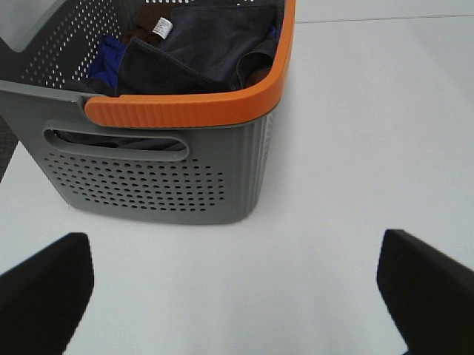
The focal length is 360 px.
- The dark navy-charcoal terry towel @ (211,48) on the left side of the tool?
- Yes
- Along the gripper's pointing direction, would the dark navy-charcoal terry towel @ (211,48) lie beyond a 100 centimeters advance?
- No
